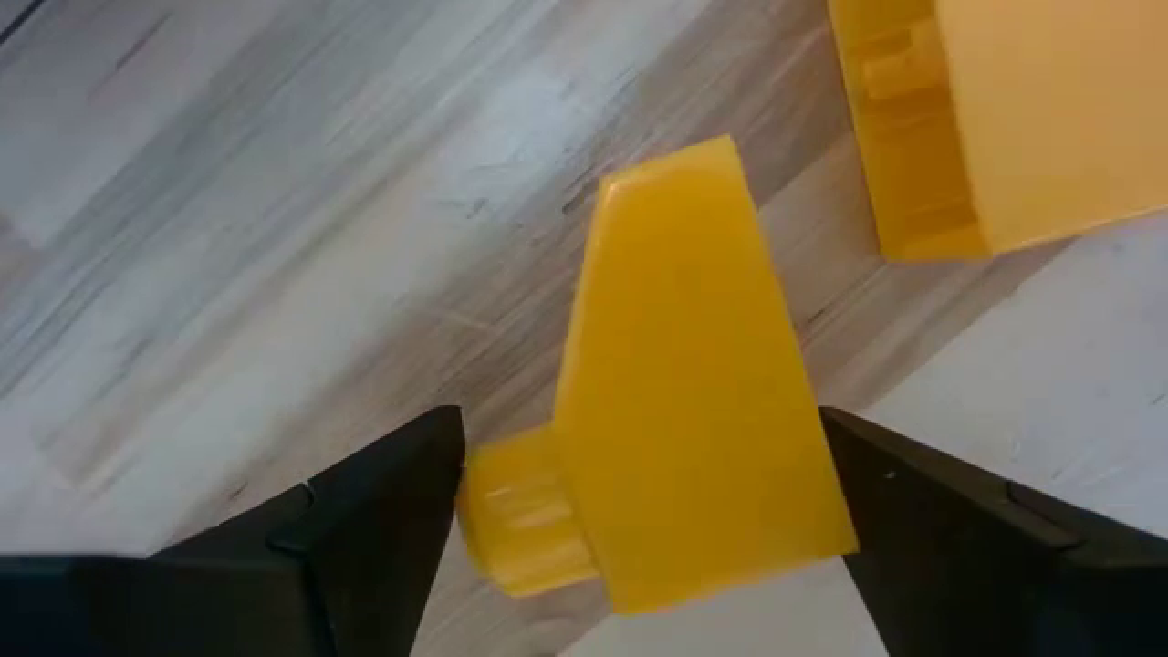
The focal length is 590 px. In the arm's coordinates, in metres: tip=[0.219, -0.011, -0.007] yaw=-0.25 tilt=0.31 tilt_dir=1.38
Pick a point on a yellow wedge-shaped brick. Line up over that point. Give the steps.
Yellow wedge-shaped brick: at (685, 385)
Spot straight below the gripper: (642, 436)
Gap right in the picture ≈ 0.005 m
Gap up in the picture ≈ 0.013 m
Picture right, in the arm's axes = (cos(yaw), sin(yaw)) = (cos(-0.25), sin(-0.25)) = (0.969, -0.247)
Picture up, in the arm's axes = (-sin(yaw), cos(yaw)) = (0.247, 0.969)
Move = gap right × picture right + gap up × picture up = 0.005 × (0.969, -0.247) + 0.013 × (0.247, 0.969) = (0.008, 0.011) m
New position = tip + move = (0.219, -0.011) + (0.008, 0.011) = (0.227, 0.000) m
Length of the move = √(0.008² + 0.011²) = 0.014 m
Lined up already (within 0.02 m)? 0.014 < 0.02, so yes
